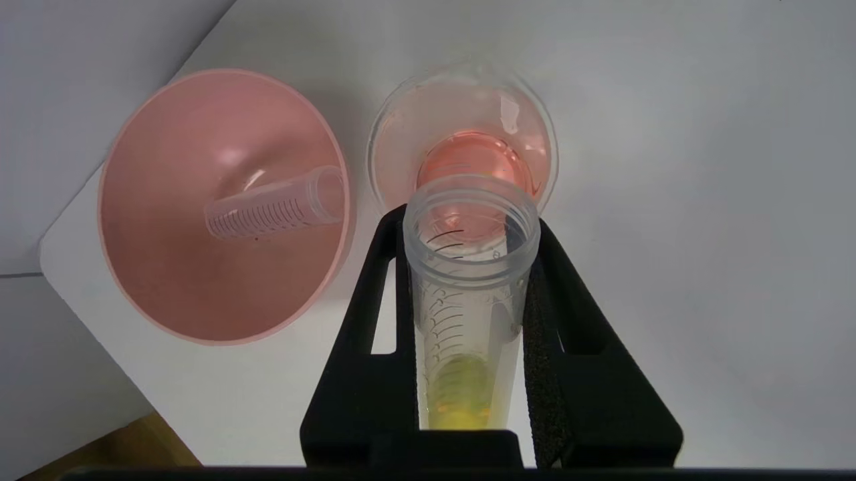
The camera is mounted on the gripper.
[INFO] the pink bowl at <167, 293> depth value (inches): 10.1
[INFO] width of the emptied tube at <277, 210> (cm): 3.0
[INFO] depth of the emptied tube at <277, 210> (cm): 24.9
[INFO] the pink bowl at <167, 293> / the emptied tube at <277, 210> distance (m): 0.084
